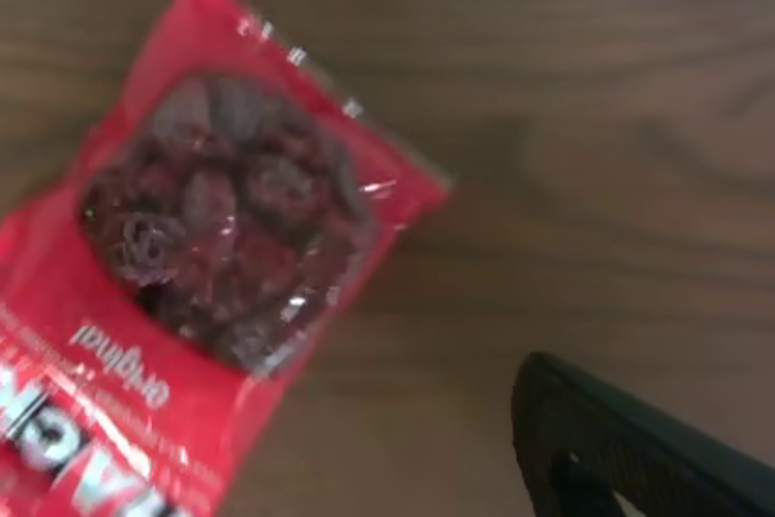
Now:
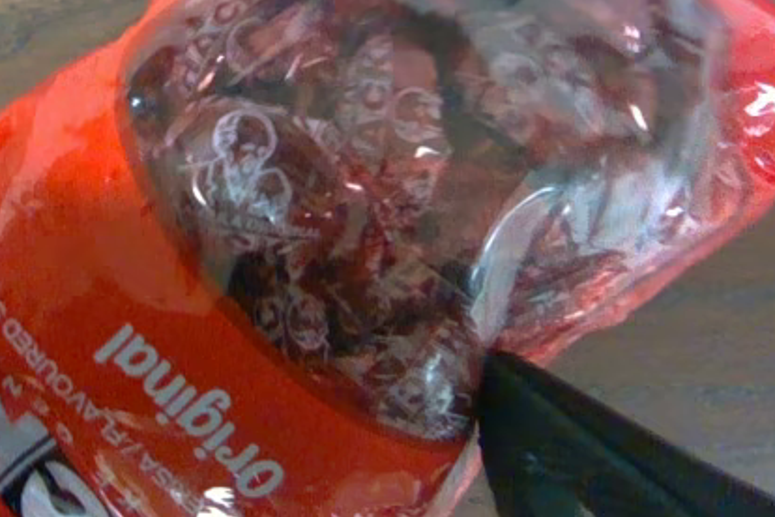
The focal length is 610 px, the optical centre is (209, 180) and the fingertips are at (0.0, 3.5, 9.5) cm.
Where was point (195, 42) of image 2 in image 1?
[110, 182]
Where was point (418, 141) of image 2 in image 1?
[225, 221]
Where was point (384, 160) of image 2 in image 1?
[209, 233]
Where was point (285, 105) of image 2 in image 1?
[156, 212]
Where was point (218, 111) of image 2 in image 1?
[125, 217]
